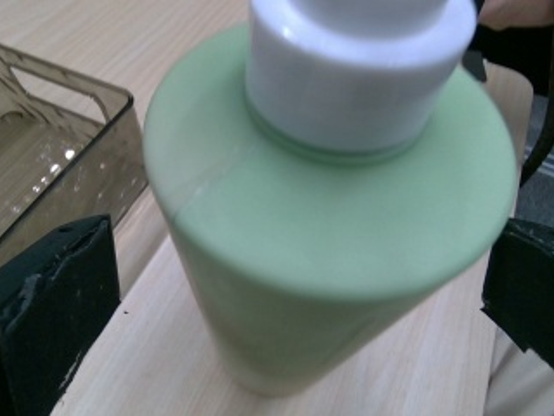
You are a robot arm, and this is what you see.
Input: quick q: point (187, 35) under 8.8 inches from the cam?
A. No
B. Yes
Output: A.
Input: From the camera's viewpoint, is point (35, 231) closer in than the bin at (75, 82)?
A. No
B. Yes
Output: B.
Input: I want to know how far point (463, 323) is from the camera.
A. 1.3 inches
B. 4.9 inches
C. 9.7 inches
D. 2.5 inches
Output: C.
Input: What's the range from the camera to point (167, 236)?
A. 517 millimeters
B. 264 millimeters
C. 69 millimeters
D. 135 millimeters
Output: B.
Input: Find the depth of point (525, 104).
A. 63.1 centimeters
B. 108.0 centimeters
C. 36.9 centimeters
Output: C.
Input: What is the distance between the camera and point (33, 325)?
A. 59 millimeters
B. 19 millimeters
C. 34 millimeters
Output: A.
